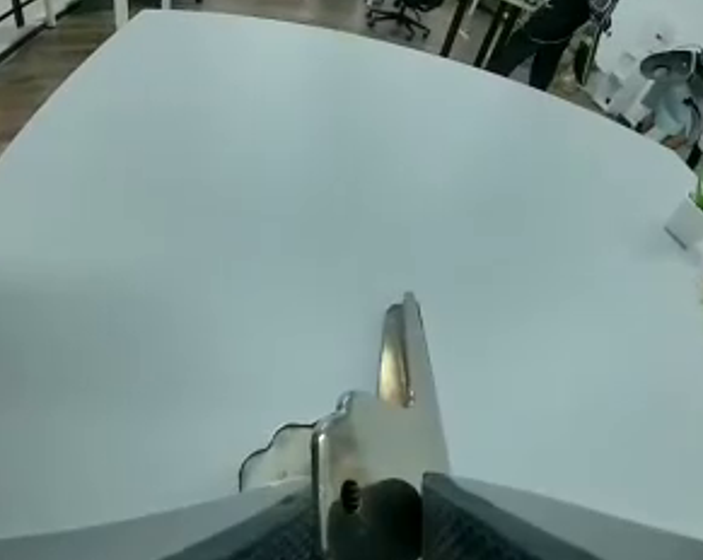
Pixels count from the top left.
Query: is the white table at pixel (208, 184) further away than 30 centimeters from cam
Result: No
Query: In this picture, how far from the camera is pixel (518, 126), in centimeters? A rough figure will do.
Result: Approximately 38 centimeters
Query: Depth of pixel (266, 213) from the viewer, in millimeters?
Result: Approximately 203 millimeters
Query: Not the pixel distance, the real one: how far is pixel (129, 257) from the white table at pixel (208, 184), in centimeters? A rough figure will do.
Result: Approximately 7 centimeters
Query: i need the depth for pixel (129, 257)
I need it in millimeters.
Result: Approximately 165 millimeters
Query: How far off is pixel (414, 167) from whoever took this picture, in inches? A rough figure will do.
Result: Approximately 10 inches
